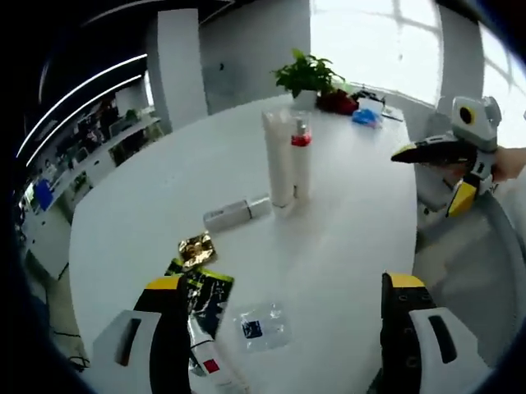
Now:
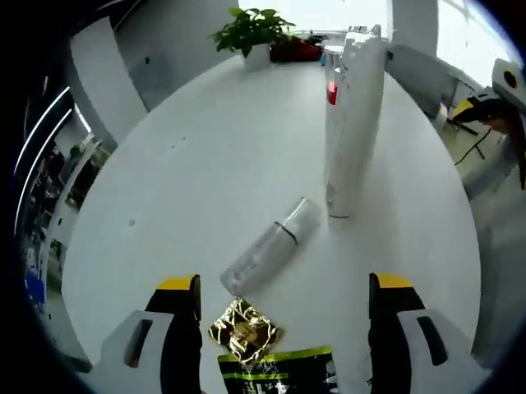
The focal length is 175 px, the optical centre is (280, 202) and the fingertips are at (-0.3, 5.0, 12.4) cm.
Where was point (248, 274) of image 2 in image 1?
[216, 217]
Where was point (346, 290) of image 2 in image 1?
[264, 252]
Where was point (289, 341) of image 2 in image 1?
[216, 266]
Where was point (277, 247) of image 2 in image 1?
[238, 211]
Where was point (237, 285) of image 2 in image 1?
[207, 222]
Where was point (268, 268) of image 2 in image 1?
[228, 220]
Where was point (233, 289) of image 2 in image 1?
[206, 224]
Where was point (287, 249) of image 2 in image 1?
[244, 218]
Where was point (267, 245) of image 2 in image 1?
[235, 209]
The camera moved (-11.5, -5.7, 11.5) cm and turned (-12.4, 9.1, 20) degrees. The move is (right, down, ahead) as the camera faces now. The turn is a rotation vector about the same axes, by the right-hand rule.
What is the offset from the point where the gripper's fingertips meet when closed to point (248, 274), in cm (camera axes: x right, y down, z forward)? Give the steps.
In image 1: (216, 217)
Lens distortion: small
Corrected for the turn = (216, 217) rotated by (12.4, -9.1, -20) degrees = (187, 207)
Shift in y = 207 − 274 = -67 px
Pixels from centre = 207 − 202 = 5 px
Depth = (focal length × move down − pixels from centre × move ahead) ÷ shift = (175 × (-5.7) − 5 × 11.5) ÷ (-67) = (-997.5 − 57.5) ÷ (-67) = -1055 ÷ (-67) = 15.7 cm
Right of the camera ≈ -3.1 cm
Down from the camera ≈ 7.0 cm
Offset = (right, down, depth) − fingertips = (-3.1, 7.0, 15.7) − (-0.3, 5.0, 12.4) = (-2.8, 2.0, 3.3) cm
If I closed now, would that point be between the fingertips? no
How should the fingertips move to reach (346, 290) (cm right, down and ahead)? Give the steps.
In image 1: (264, 252)
Lens distortion: too large to triangulate
Estimated depth ≈ 15.1 cm
Right of the camera ≈ 6.7 cm
Down from the camera ≈ 9.0 cm
Offset = (right, down, depth) − fingertips = (6.7, 9.0, 15.1) − (-0.3, 5.0, 12.4) = (7.0, 4.0, 2.7) cm
If I closed now, would that point be between the fingertips? no
